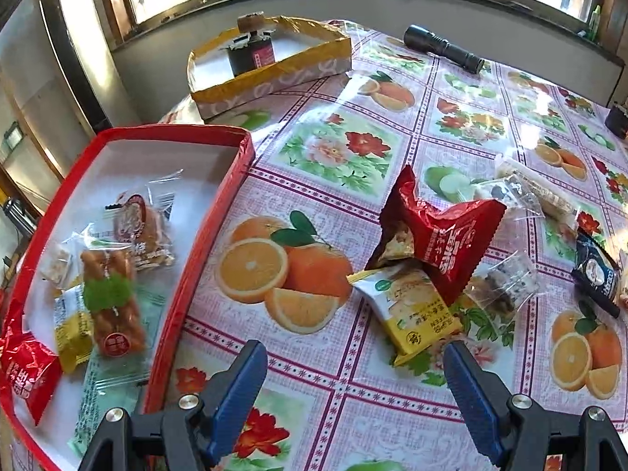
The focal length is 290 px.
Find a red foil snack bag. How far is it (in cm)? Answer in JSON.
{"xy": [449, 239], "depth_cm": 15.8}
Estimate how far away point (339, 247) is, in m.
0.198
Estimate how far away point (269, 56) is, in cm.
26.9
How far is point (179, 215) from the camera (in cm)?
17.8
